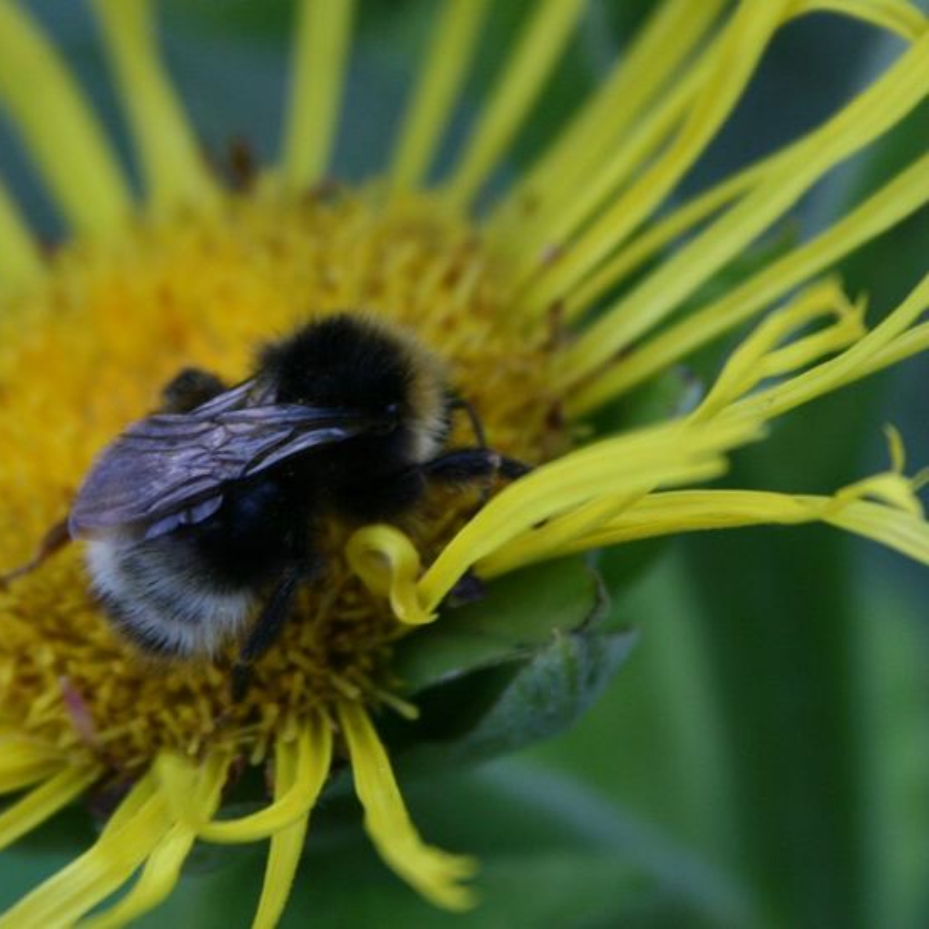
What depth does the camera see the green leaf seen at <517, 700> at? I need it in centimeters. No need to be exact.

About 12cm from the camera.

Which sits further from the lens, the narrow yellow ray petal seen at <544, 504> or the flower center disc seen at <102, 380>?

I'd go with the flower center disc.

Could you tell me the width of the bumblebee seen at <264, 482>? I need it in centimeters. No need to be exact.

Close to 1cm.

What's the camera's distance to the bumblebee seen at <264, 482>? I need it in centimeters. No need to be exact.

The camera is 13cm from the bumblebee seen at <264, 482>.

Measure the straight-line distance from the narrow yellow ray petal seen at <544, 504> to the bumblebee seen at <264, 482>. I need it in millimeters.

Around 14mm, point to point.

